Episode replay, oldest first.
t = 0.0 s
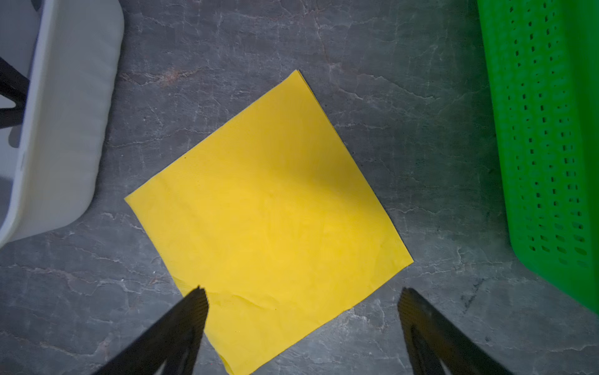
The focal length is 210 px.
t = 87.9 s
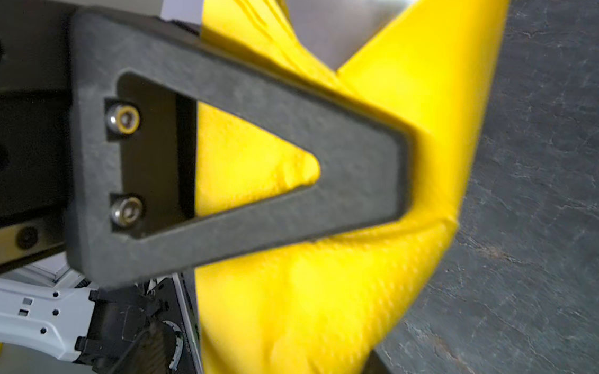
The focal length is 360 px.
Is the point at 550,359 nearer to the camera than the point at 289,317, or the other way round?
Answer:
The point at 289,317.
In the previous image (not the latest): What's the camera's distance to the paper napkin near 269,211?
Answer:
19.8 centimeters.
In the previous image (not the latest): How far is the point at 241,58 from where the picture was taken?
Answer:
20.0 centimeters.
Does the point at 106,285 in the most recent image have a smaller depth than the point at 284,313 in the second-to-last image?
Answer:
Yes.
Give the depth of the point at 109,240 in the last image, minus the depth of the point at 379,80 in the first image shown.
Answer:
-11.0 centimeters.
